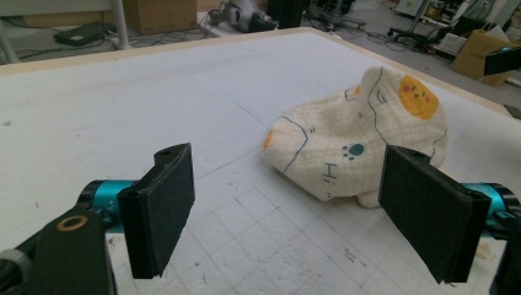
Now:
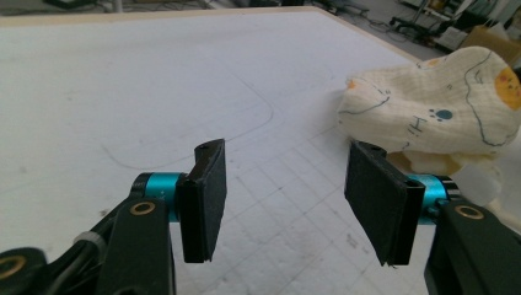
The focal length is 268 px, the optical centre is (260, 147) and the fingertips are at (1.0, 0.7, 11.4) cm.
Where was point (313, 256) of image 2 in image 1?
[312, 272]
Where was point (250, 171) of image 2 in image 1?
[248, 192]
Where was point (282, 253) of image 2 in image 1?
[280, 271]
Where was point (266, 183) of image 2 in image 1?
[263, 203]
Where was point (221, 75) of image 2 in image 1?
[219, 101]
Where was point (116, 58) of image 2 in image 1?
[120, 93]
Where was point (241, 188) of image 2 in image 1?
[240, 209]
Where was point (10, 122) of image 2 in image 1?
[25, 161]
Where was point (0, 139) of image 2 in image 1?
[16, 177]
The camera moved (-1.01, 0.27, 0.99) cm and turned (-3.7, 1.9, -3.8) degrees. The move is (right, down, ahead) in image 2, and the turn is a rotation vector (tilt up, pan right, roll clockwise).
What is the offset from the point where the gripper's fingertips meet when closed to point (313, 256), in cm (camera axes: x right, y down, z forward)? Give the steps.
In image 1: (312, 272)
Lens distortion: small
Corrected for the turn = (312, 272) rotated by (3.7, -1.9, 3.8) degrees = (294, 254)
Parallax in x = 294 - 313 = -19 px
Pixels from centre = 294 - 260 = 34 px
Depth = (focal length · move right - pixels from centre · move ahead) / parallax = (268 · (-1.01) - 34 · 0.99) / (-19) = (-270.68 - 33.66) / (-19) = -304.34 / (-19) = 16.0 cm
Right of the camera = (x - centre x) · depth / focal length = (313 - 260) · 16.0 / 268 = 3.2 cm
Down from the camera = (y - centre y) · depth / focal length = (256 - 147) · 16.0 / 268 = 6.5 cm
Offset = (right, down, depth) - fingertips = (3.2, 6.5, 16.0) - (1.0, 0.7, 11.4) = (2.2, 5.8, 4.6) cm
Between the fingers? no
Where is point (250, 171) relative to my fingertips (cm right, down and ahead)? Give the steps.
In image 1: (248, 192)
Lens distortion: small
Corrected for the turn = (248, 192) rotated by (3.7, -1.9, 3.8) degrees = (237, 173)
Parallax in x = 237 - 250 = -13 px
Pixels from centre = 237 - 260 = -23 px
Depth = (focal length · move right - pixels from centre · move ahead) / parallax = (268 · (-1.01) - (-23) · 0.99) / (-13) = (-270.68 - (-22.77)) / (-13) = -247.91 / (-13) = 19.1 cm
Right of the camera = (x - centre x) · depth / focal length = (250 - 260) · 19.1 / 268 = -0.7 cm
Down from the camera = (y - centre y) · depth / focal length = (171 - 147) · 19.1 / 268 = 1.7 cm
Offset = (right, down, depth) - fingertips = (-0.7, 1.7, 19.1) - (1.0, 0.7, 11.4) = (-1.7, 1.0, 7.7) cm
Between the fingers? no
